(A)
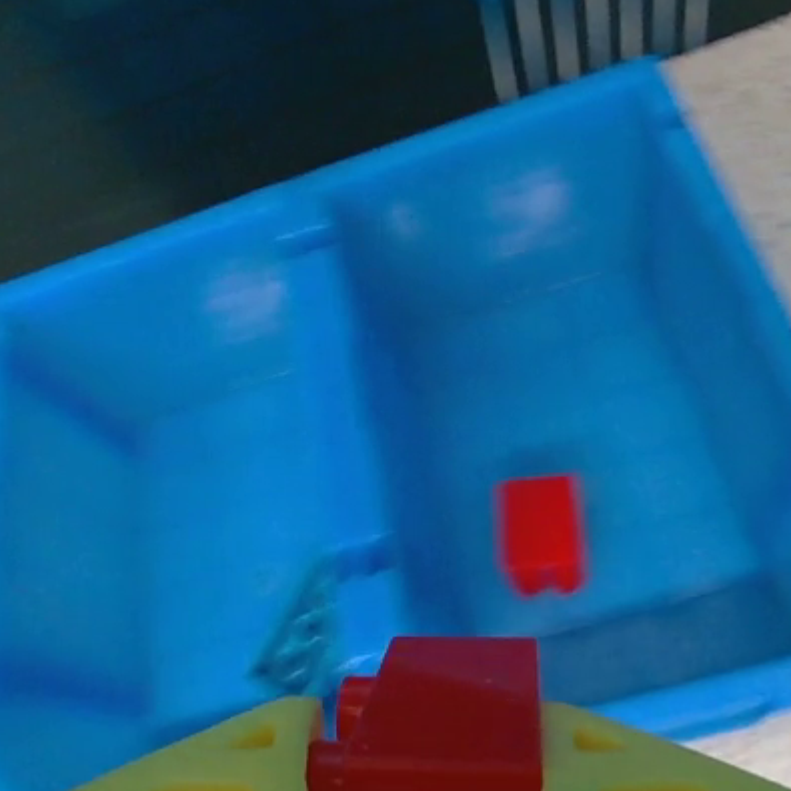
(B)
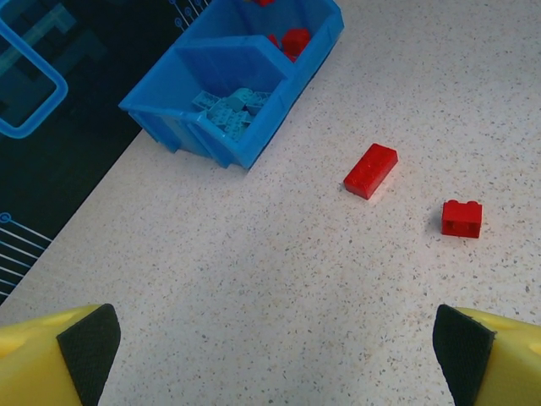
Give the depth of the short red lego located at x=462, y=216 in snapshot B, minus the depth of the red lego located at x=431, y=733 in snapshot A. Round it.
8 inches
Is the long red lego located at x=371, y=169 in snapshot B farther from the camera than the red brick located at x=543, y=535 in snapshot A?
Yes
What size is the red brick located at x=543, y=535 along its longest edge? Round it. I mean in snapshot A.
~2 inches
